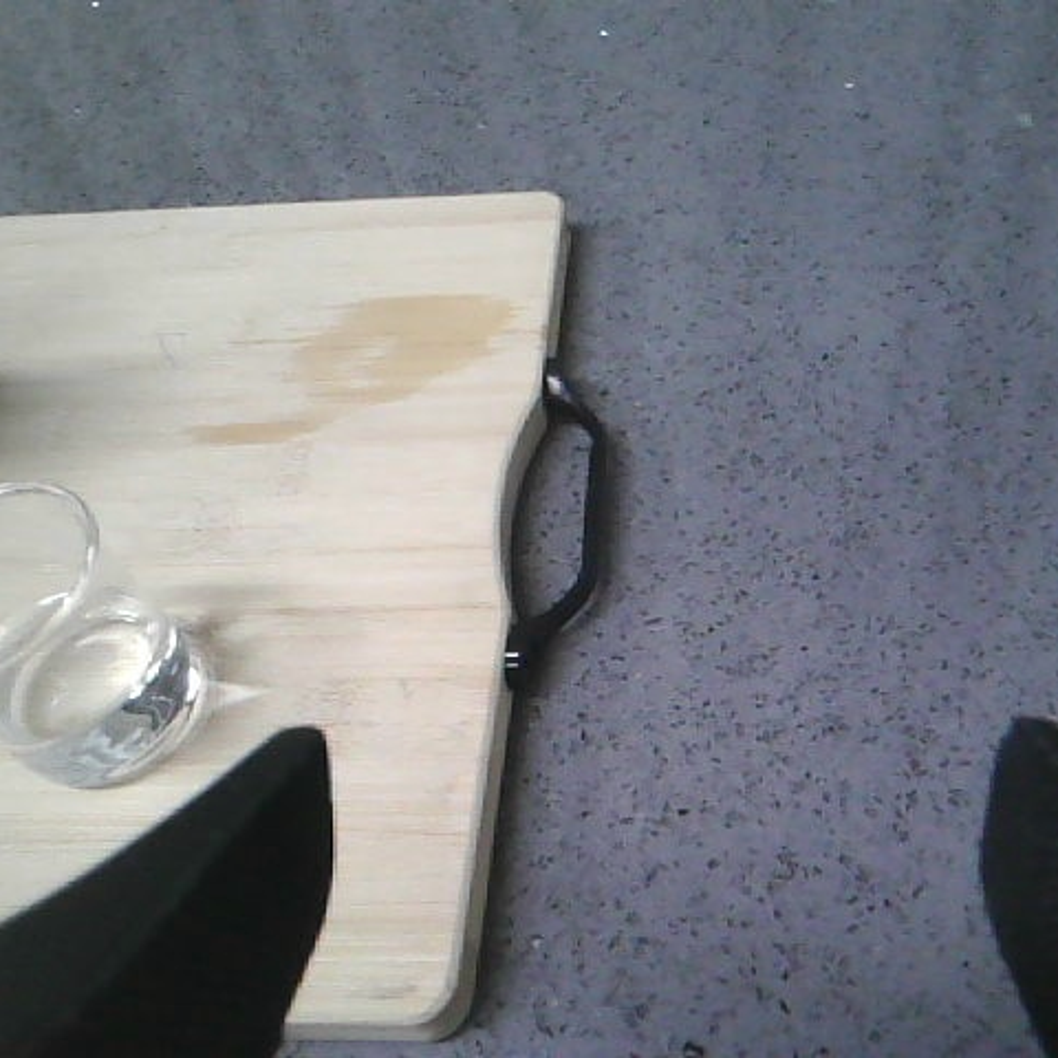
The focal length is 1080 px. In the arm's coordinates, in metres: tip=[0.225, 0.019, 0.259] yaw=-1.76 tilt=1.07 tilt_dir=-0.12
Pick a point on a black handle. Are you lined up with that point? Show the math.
Black handle: pixel (527, 638)
Spot straight below the gripper: below the picture
Gap right in the picture ~ -0.054 m
Gap up in the picture ~ 0.106 m
Picture right, in the arm's axes = (cos(yaw), sin(yaw)) = (cos(-1.76), sin(-1.76)) = (-0.188, -0.982)
Picture up, in the arm's axes = (-sin(yaw), cos(yaw)) = (0.982, -0.188)
Move = gap right * picture right + gap up * picture up = -0.054 * (-0.188, -0.982) + 0.106 * (0.982, -0.188) = (0.114, 0.033) m
New position = tip + move = (0.225, 0.019) + (0.114, 0.033) = (0.339, 0.052) m
Length of the move = sqrt(0.114**2 + 0.033**2) = 0.119 m
Lined up (within 0.02 m)? 0.119 >= 0.02, so no
